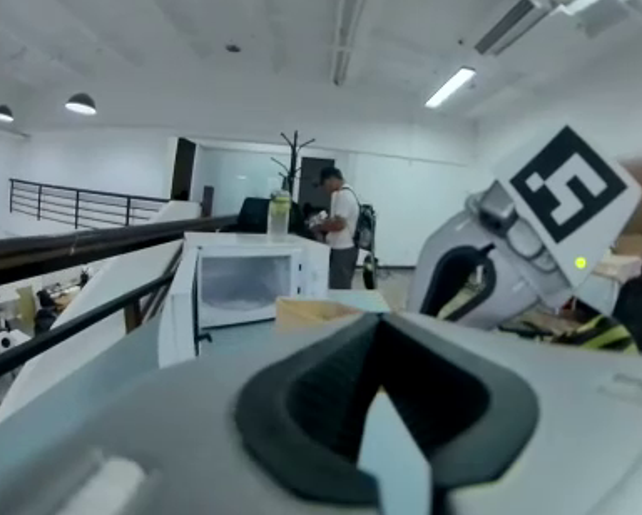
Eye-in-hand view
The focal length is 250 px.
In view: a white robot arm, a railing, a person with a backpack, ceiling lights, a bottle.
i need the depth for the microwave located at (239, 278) The microwave located at (239, 278) lies at roughly 95.0 cm from the camera.
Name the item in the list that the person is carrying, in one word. Backpack
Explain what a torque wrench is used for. It tightens a bolt or nut to a set amount of torque.
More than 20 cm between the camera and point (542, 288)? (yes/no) no
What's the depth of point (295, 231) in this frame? Point (295, 231) has a depth from the camera of 144.1 cm.
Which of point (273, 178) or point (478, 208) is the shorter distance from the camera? Looking at point (273, 178) and point (478, 208), what sits nearer the lens is point (478, 208).
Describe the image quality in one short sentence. The picture is somewhat soft and blurry, with wide-angle distortion.
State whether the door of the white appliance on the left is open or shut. It is open.
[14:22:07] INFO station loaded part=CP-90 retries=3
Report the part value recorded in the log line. The part recorded is CP-90.
